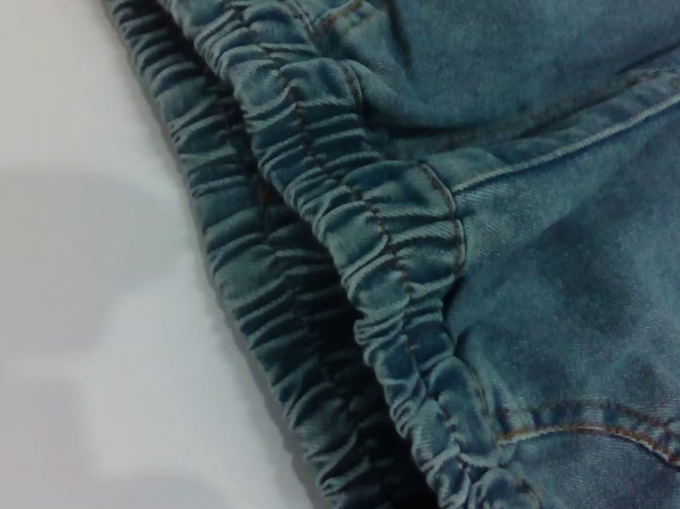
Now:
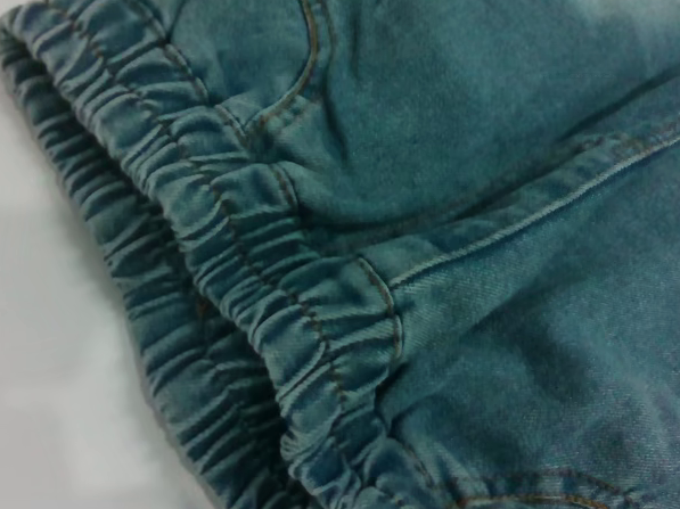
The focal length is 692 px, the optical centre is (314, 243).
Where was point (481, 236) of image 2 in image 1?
[543, 151]
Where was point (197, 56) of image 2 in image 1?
out of view
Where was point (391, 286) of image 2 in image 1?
[453, 192]
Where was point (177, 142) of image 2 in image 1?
[248, 28]
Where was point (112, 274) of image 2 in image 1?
[178, 151]
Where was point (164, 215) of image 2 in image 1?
[234, 94]
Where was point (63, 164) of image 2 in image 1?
[135, 41]
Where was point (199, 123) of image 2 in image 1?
[270, 13]
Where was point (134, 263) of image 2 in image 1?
[201, 141]
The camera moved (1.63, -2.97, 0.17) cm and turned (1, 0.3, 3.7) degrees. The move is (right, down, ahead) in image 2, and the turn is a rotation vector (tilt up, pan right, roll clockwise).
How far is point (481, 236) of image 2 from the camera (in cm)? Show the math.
Same point in image 1: (543, 151)
Lens distortion: small
Without the rotation = (543, 151) rotated by (-1, -0.3, -3.7) degrees = (532, 149)
Disparity in y = 149 - 236 = -87 px
Pixels from centre = 149 - 243 = -94 px
Depth = (focal length * move down - pixels from centre * move ahead) / disparity = (692 * (-2.97) - (-94) * 0.17) / (-87) = (-2055.24 - (-15.98)) / (-87) = -2039.26 / (-87) = 23.4 cm
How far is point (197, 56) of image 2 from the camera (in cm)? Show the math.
Same point in image 1: out of view, so can't triangulate
Estimated depth ~ 22.8 cm
